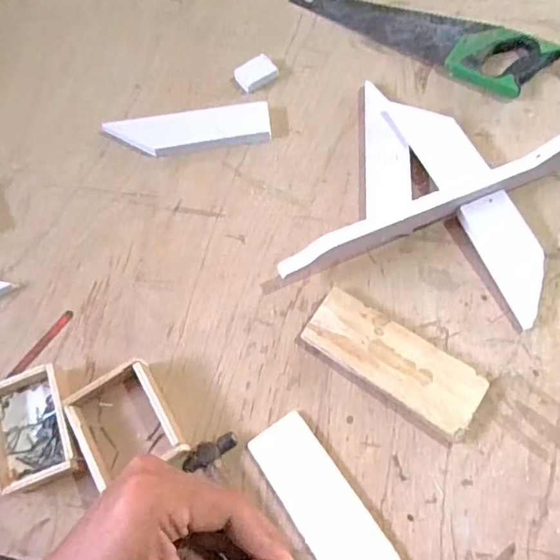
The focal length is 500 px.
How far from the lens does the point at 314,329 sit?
0.637 m

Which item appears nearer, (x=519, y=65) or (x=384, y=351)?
(x=384, y=351)

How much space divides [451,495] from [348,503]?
119 mm

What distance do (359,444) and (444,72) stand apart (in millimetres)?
580

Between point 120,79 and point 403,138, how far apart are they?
0.456 metres

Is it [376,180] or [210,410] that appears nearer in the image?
[210,410]

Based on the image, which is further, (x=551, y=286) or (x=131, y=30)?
(x=131, y=30)

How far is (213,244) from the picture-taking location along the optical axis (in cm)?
70.1

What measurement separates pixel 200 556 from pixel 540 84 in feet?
2.608

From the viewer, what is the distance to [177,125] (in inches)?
30.54

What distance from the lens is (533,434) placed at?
1.955 feet

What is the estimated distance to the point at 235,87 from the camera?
79.5cm

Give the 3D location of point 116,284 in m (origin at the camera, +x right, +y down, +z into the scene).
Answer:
(-0.224, 0.006, 0.685)

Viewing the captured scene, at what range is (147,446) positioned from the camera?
1.990ft

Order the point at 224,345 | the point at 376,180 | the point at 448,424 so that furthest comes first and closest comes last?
the point at 376,180, the point at 224,345, the point at 448,424

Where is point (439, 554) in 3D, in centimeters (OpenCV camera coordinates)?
(17.7, 30.4, 55.6)

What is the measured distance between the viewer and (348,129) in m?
0.759

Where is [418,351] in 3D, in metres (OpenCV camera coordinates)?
(0.171, 0.089, 0.620)

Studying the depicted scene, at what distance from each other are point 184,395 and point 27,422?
0.191 m

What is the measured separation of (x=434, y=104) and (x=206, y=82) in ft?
1.175

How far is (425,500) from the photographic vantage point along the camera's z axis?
1.895ft

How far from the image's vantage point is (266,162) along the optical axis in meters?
0.746

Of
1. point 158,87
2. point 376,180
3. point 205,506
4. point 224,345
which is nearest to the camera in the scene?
point 205,506
